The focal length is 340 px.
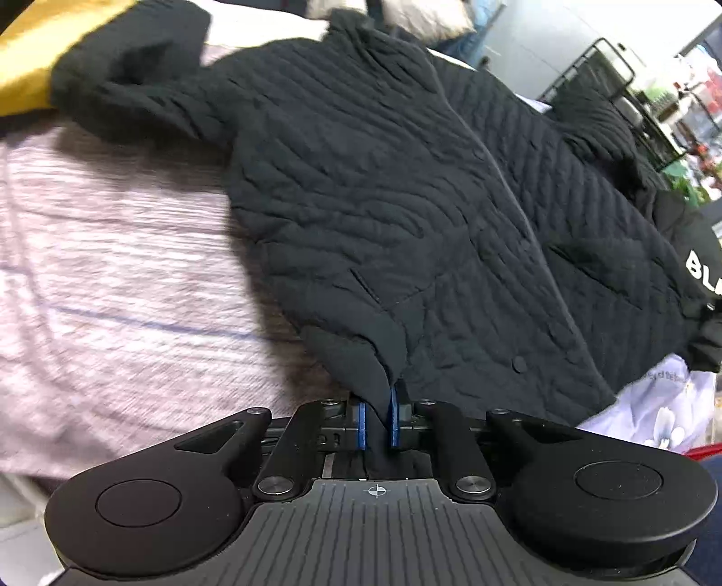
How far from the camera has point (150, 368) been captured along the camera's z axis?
0.21 metres

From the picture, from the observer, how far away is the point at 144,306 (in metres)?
0.22

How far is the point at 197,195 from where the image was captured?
261 millimetres

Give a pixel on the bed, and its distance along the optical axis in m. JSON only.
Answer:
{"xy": [113, 271], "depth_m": 0.214}

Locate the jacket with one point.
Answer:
(406, 189)

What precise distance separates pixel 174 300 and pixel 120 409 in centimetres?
9.7

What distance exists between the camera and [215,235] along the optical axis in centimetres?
25.7

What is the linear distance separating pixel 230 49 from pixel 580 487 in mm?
542

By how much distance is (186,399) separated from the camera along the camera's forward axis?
0.21 metres

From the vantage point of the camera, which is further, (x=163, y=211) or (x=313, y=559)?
(x=163, y=211)

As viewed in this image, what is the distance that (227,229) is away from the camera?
0.26 m

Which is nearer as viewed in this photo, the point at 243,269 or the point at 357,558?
the point at 357,558

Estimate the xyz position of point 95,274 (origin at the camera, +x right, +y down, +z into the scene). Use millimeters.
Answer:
(-229, -24, 206)

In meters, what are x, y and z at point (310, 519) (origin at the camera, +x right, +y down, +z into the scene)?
(-0.012, 0.040, 0.052)

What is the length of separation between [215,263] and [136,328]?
84 millimetres

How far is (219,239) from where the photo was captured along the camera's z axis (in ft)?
0.84

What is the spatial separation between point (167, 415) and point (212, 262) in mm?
125

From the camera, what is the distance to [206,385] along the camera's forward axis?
215 millimetres
